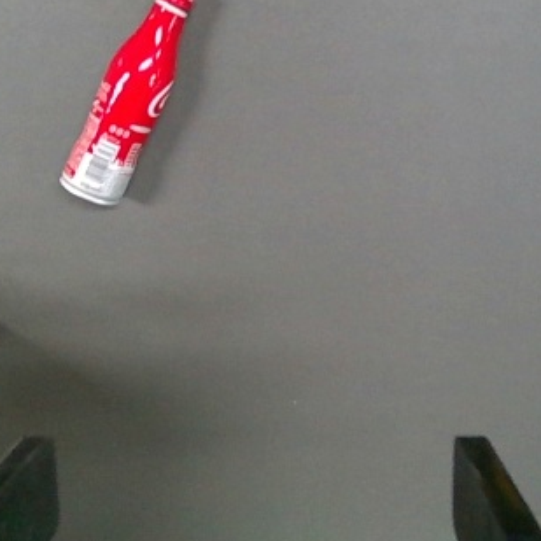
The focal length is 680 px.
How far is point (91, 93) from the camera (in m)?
0.584
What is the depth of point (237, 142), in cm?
58.8
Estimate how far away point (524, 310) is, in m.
0.603
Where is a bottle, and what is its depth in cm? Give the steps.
Position in the image: (135, 86)
Edges: (103, 78), (164, 105)
Span in the image = sqrt((164 - 103)^2 + (105 - 78)^2) = 67 px
Actual span ≈ 5.3 cm
Depth = focal length * actual span / span in the image = 680 * 5.3 / 67 = 53.8 cm
